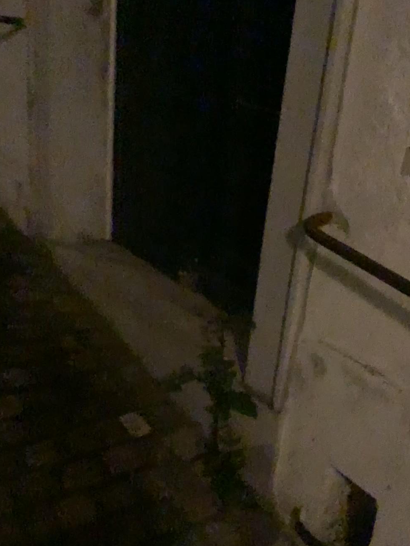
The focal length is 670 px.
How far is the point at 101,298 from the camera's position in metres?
2.16

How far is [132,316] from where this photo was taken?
6.62 ft

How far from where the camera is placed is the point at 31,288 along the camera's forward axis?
2.32 meters

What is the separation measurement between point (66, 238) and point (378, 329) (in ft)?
4.85

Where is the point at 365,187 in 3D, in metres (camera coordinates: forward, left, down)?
(1.27, -0.30, -0.16)

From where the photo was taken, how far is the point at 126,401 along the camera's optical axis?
1896 mm

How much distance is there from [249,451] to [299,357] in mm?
307

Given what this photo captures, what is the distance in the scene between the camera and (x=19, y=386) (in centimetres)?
187

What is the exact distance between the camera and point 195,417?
182 centimetres

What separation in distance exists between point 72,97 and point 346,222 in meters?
1.33

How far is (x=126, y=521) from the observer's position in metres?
1.54

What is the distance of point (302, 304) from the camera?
1.46 metres

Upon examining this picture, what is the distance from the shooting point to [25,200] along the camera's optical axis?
254 centimetres

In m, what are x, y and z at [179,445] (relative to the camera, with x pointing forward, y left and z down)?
(1.77, 0.07, 0.46)

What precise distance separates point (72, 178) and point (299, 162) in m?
1.25

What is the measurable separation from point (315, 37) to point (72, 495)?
1.13 m

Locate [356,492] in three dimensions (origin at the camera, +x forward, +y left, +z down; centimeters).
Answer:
(140, -32, 47)
